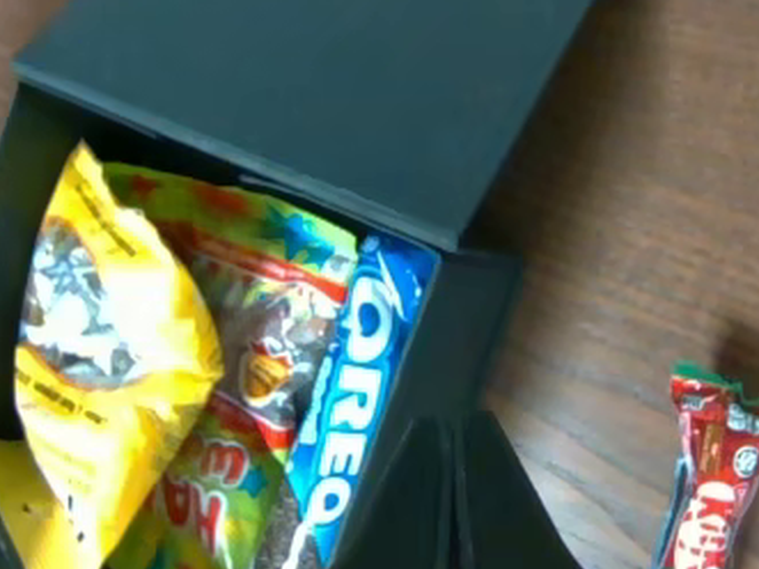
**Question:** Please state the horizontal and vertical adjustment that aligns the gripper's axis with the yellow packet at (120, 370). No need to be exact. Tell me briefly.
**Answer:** Go 0.13 m to the left and 0.11 m down.

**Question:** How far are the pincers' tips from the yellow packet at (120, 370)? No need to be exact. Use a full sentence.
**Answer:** The distance from the fingertips to the yellow packet at (120, 370) is 0.24 m.

